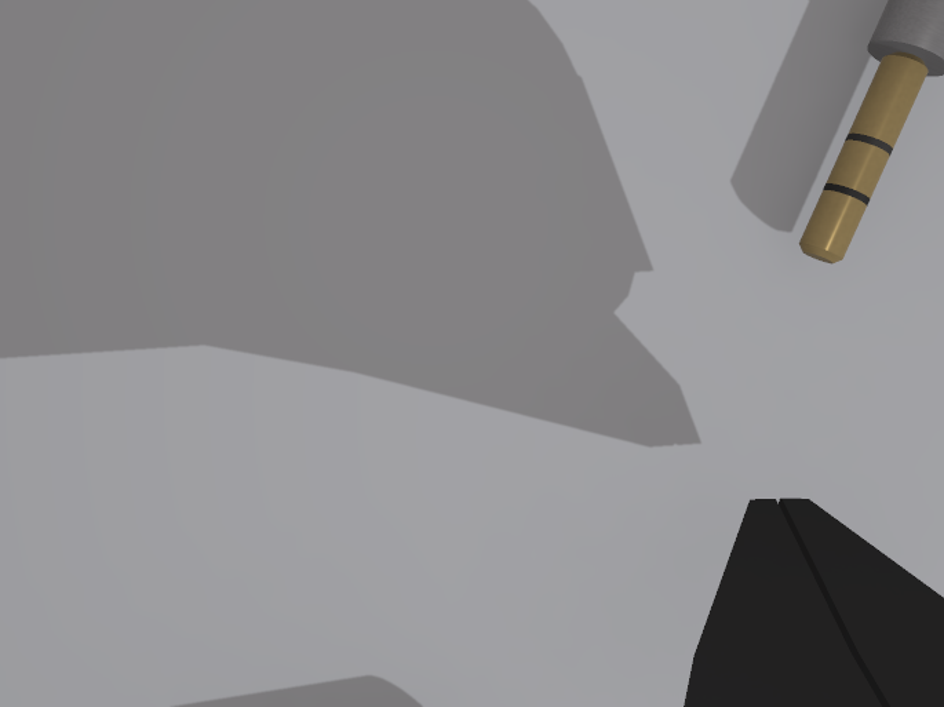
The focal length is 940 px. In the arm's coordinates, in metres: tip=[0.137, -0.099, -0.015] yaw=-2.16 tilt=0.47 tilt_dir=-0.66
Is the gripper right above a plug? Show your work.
Plug: at (901, 69)
Going straight down, the gripper lands at: (747, 491)
Gap right in the picture ≈ 0.017 m
Gap up in the picture ≈ 0.061 m
Picture right, in the arm's axes = (cos(yaw), sin(yaw)) = (cos(-2.16), sin(-2.16)) = (-0.556, -0.831)
Picture up, in the arm's axes = (-sin(yaw), cos(yaw)) = (0.831, -0.556)
Move = gap right × picture right + gap up × picture up = 0.017 × (-0.556, -0.831) + 0.061 × (0.831, -0.556) = (0.041, -0.048) m
Target = tip + move = (0.137, -0.099) + (0.041, -0.048) = (0.178, -0.147) m
Length of the move = √(0.041² + (-0.048)²) = 0.063 m
Lined up (within 0.02 m)? 0.063 ≥ 0.02, so no
